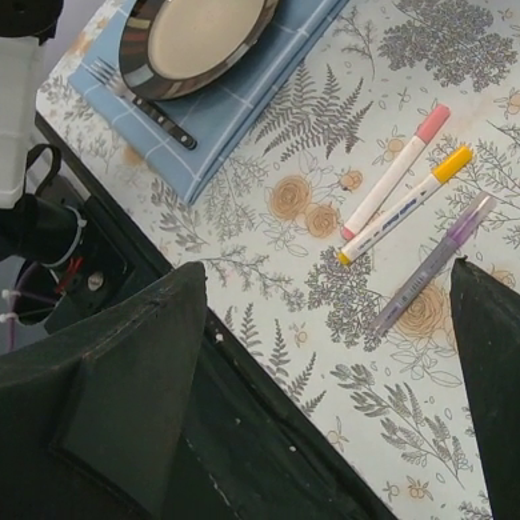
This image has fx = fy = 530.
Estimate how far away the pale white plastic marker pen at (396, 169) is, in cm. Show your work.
Real span ≈ 12.4 cm
Opposite edges: (344, 238), (445, 107)
Span in the image = √((445 − 344)² + (238 − 107)²) = 165 px
Distance from the camera = focal length × real span ÷ span in the image = 530 × 12.4 ÷ 165 = 39.8 cm
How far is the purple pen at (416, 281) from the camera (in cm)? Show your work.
Real span ≈ 11.9 cm
Opposite edges: (374, 330), (490, 196)
Span in the image = √((490 − 374)² + (330 − 196)²) = 177 px
Distance from the camera = focal length × real span ÷ span in the image = 530 × 11.9 ÷ 177 = 35.6 cm
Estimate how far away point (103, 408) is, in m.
0.083
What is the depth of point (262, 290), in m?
0.419
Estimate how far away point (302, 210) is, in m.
0.428
